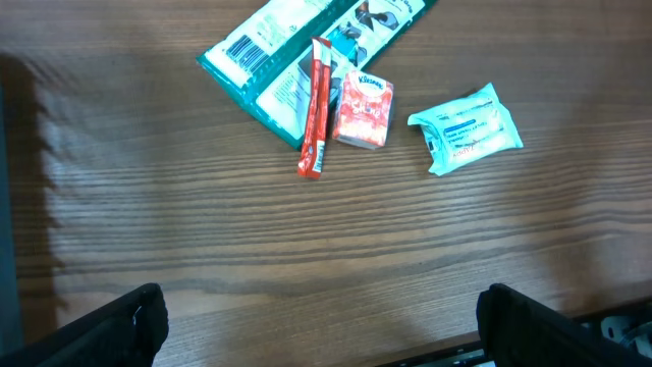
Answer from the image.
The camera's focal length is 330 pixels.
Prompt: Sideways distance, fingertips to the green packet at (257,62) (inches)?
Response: Just about 2.9 inches to the left.

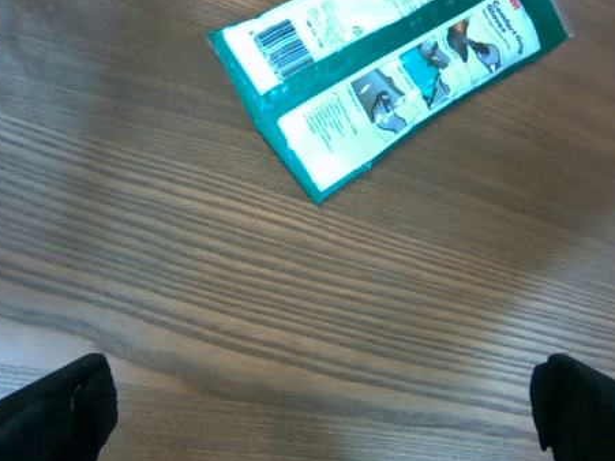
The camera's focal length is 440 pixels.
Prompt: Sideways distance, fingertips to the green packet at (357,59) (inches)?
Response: Just about 0.8 inches to the right.

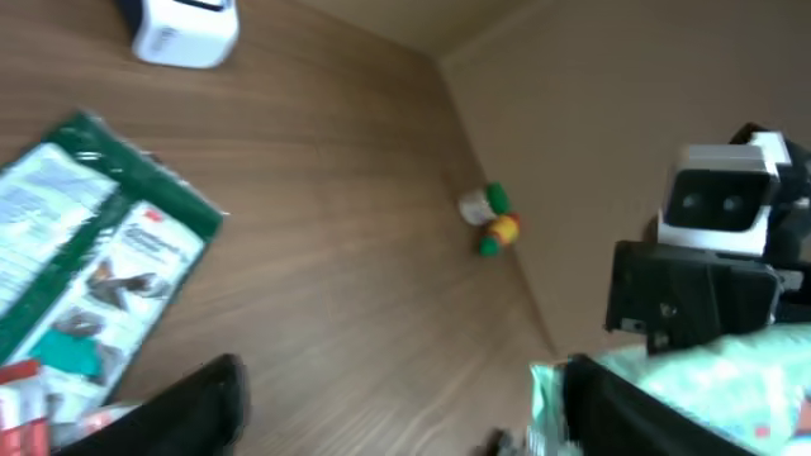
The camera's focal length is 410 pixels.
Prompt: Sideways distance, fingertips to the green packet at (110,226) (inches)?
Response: Just about 8.6 inches to the left.

